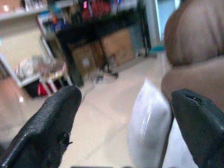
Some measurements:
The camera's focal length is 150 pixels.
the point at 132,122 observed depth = 65 centimetres
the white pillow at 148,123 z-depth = 54 centimetres
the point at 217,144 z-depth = 6 centimetres
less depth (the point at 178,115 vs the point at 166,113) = the point at 178,115
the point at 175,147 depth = 44 centimetres
